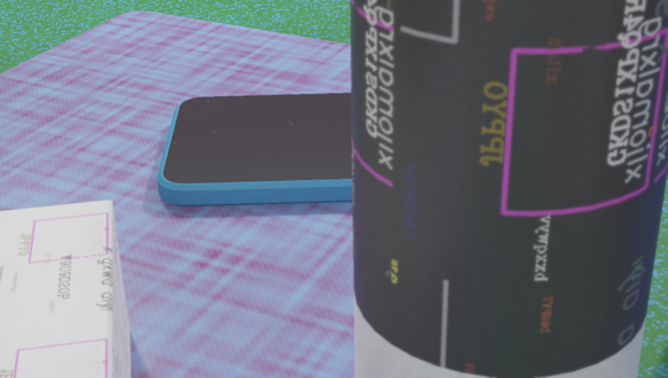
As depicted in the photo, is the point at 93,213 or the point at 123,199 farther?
the point at 123,199

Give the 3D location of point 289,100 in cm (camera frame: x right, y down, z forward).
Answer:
(-1.6, -3.2, 38.5)

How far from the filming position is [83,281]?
22.4 centimetres

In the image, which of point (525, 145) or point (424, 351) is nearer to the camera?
point (525, 145)

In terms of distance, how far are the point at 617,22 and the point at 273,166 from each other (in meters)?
0.188

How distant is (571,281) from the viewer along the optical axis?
18.4 centimetres

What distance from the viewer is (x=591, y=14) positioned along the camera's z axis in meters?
0.160

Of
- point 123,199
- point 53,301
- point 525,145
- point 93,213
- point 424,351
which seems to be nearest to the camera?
point 525,145

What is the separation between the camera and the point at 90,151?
36.9 cm

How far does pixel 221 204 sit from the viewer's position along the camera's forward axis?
33.2 centimetres

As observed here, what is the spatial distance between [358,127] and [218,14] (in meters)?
0.319

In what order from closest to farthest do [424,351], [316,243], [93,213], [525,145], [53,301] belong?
1. [525,145]
2. [424,351]
3. [53,301]
4. [93,213]
5. [316,243]

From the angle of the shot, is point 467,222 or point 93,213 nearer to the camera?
point 467,222

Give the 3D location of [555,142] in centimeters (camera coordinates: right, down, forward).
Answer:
(3.6, -0.8, 17.0)

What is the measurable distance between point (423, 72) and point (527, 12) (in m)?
0.020

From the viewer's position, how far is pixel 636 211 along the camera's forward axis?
7.23 inches

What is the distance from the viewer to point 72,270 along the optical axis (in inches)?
8.98

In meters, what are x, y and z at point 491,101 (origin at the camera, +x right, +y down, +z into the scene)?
(0.025, -0.014, 0.167)

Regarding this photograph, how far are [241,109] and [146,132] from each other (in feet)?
0.118

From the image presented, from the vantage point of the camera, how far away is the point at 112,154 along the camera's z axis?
1.203 feet

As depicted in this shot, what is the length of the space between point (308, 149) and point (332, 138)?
0.037ft

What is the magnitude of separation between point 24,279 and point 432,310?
91 mm

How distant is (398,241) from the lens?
19.0cm
